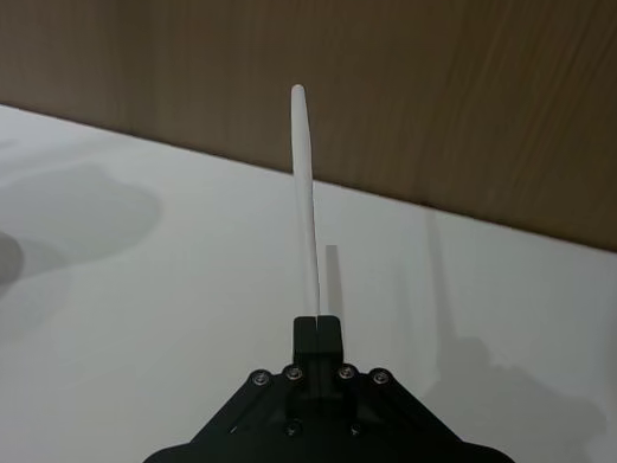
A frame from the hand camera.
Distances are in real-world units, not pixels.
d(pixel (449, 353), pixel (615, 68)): 25cm
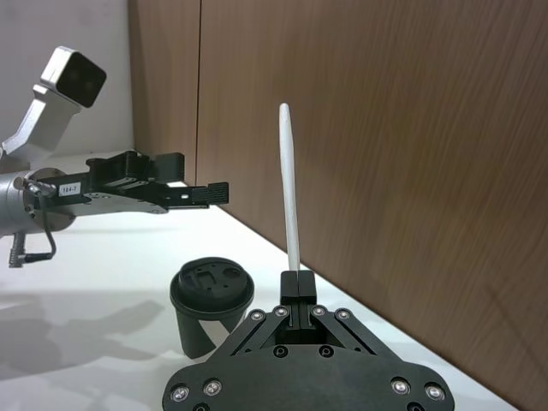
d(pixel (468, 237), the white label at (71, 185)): 41cm
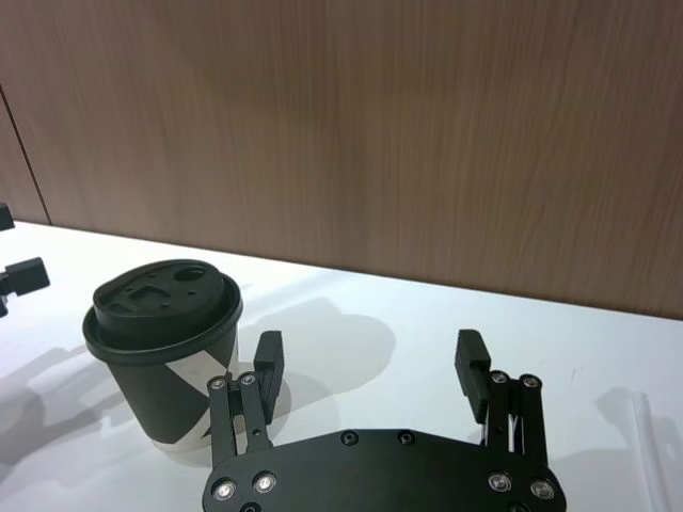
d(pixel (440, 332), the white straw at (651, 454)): 17cm
